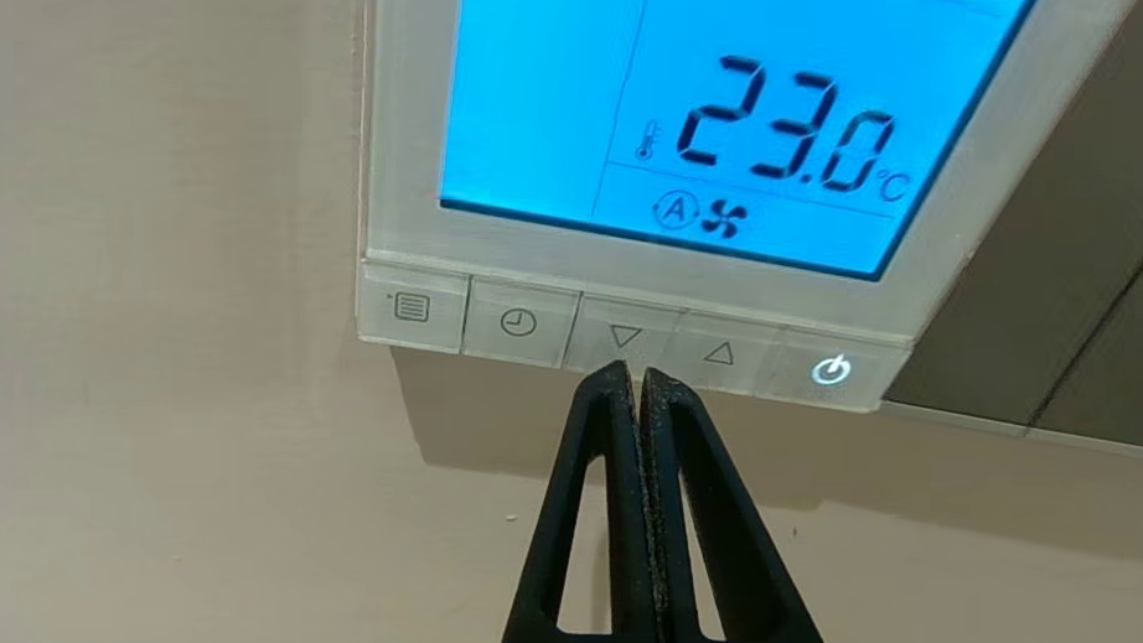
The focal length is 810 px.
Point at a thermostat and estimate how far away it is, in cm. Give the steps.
Pixel: (703, 149)
Edges: (367, 185), (1014, 185)
Size in pixels = 1014 - 367 = 647 px
Real size ≈ 8.6 cm
Depth = focal length × real size / size in pixels = 810 × 8.6 / 647 = 10.8 cm
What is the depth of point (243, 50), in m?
0.111
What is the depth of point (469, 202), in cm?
10.8
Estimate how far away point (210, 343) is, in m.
0.145
